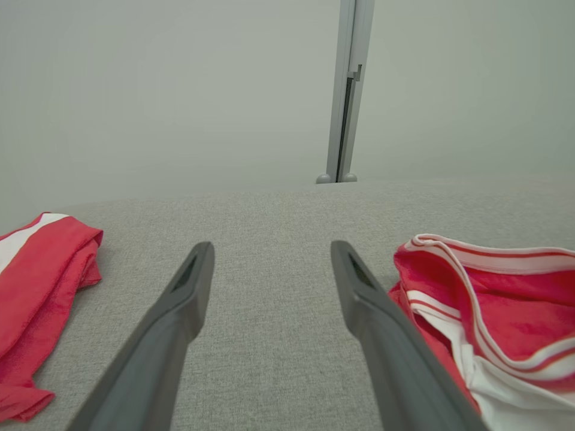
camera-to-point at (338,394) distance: 18.3 centimetres
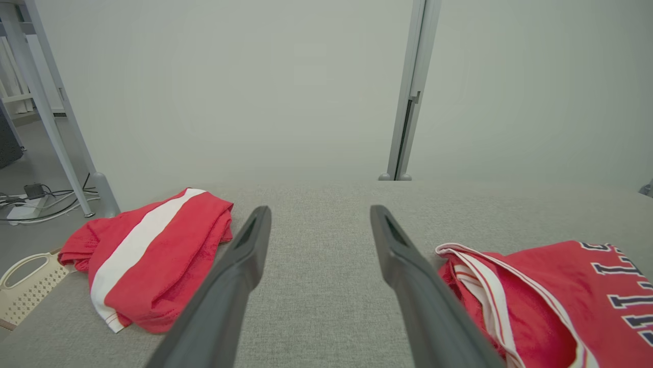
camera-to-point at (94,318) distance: 23.4 centimetres
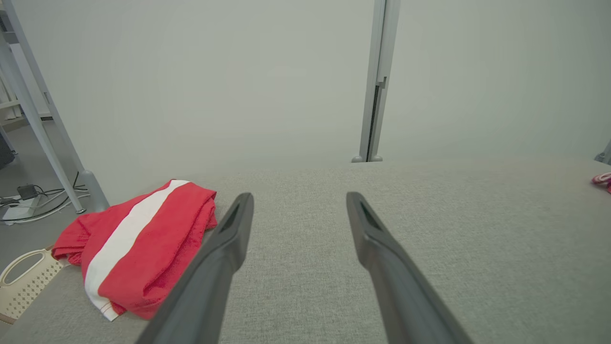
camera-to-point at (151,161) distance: 80.5 centimetres
